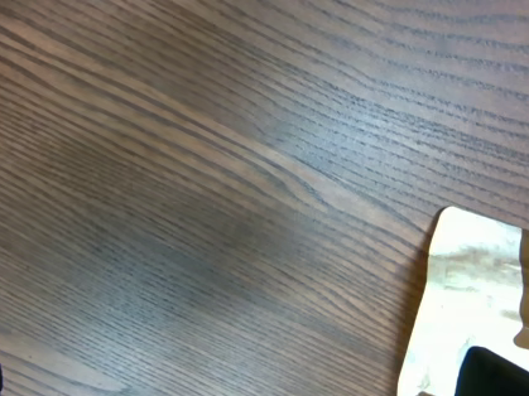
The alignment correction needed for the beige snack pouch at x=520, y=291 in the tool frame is 17 cm right and 6 cm down.
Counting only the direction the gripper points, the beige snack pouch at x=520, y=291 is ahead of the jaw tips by 11 cm.
